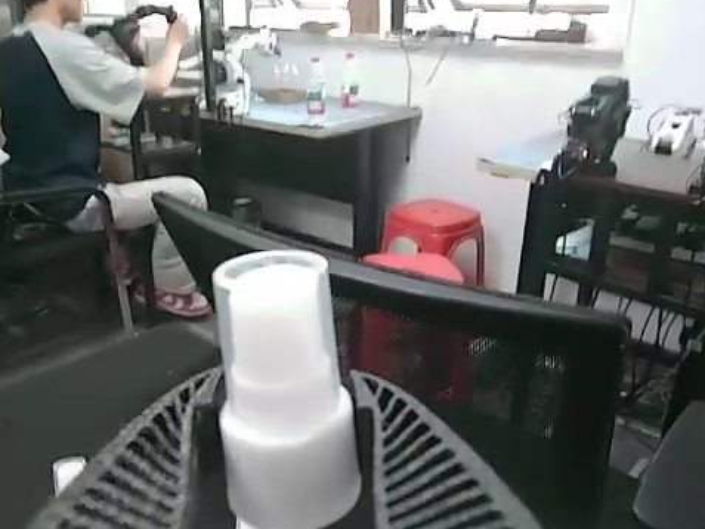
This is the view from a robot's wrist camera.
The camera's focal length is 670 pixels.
Q: Is the surface at (543,111) set back farther from the camera than the surface at (294,12)? Write 1 for yes and 0 for no.
A: 0
Q: Is the surface at (559,104) set back farther from the camera than the surface at (368,223)? Write 1 for yes and 0 for no.
A: 0
Q: Could you estimate how far the red stool at pixel (435,235) is from the camera? Use meters.
A: That's 2.15 m.
Q: Distance of the surface at (281,149) from camera < 5.9 m? Write 1 for yes and 0 for no.
A: 1
Q: Give me the range from the camera to the surface at (466,126). Use meters.
A: About 2.23 m from the camera.
Q: What is the direct line distance between the red stool at pixel (435,235) and the surface at (368,223)? Use meters.
A: My estimate is 0.35 m.
Q: What depth does the camera see the surface at (420,118) at? Use meters.
A: About 2.33 m.
